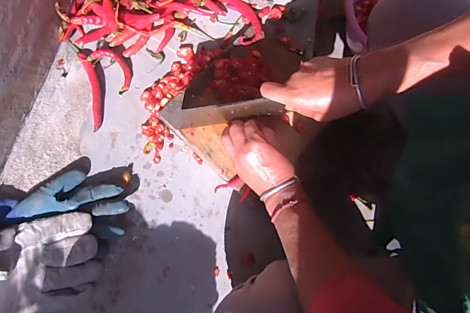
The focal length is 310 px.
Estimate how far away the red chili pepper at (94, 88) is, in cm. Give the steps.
Endpoints: (83, 54), (99, 129)
Actual size ≈ 13.4 cm
Size in pixels = √((99 − 83)² + (129 − 54)²) = 77 px
Depth = focal length × actual size ÷ size in pixels = 310 × 13.4 ÷ 77 = 53.9 cm
